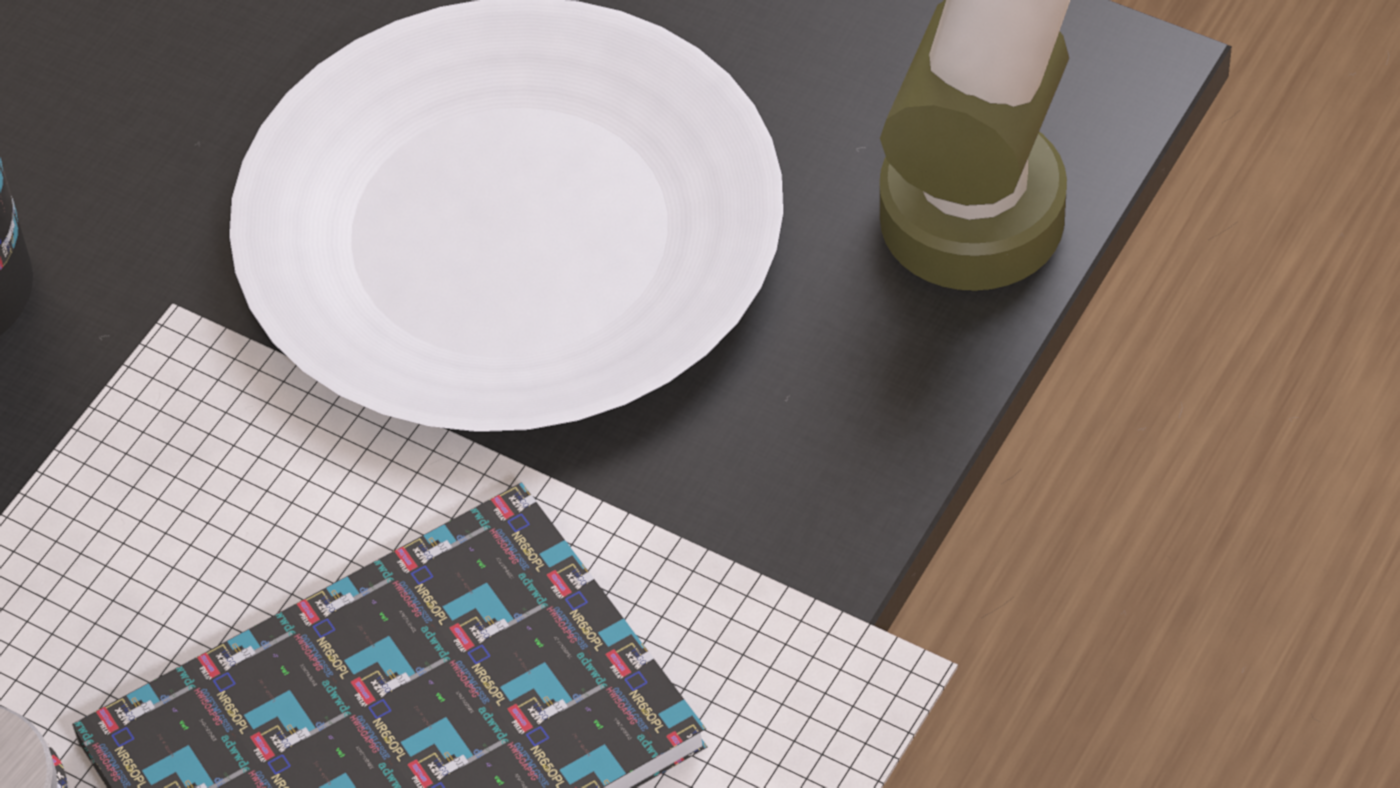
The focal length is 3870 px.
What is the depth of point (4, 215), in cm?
181.6
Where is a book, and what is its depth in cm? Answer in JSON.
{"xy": [416, 680], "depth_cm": 170.8}
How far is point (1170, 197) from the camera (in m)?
2.656
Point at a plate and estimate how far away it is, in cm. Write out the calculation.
Position in the image: (506, 214)
Endpoints: (231, 215), (782, 215)
Size in pixels = 782 - 231 = 551 px
True size ≈ 26.6 cm
Depth = focal length * true size / size in pixels = 3870 * 26.6 / 551 = 186.8 cm
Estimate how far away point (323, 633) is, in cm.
172.5
